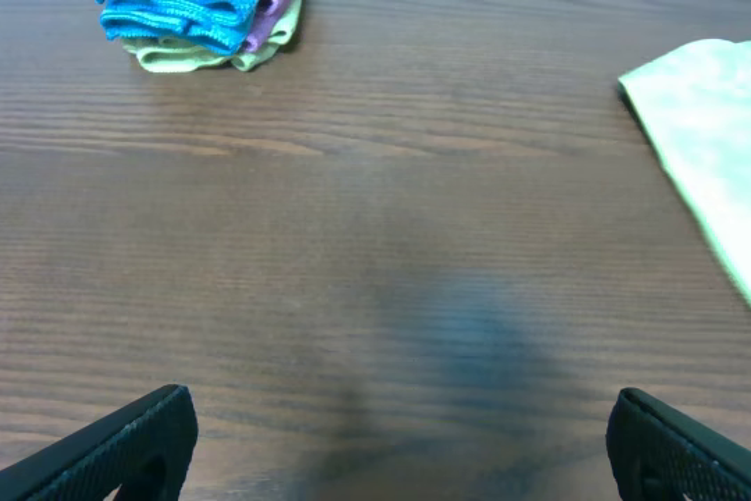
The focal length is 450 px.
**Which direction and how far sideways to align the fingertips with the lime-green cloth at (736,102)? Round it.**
For the lime-green cloth at (736,102): 26 cm to the right.

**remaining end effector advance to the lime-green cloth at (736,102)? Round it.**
29 cm ahead.

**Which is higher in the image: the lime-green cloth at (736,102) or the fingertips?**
The lime-green cloth at (736,102) is higher in the image.

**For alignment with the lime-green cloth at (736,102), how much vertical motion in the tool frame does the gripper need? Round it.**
Roughly 2 cm up.

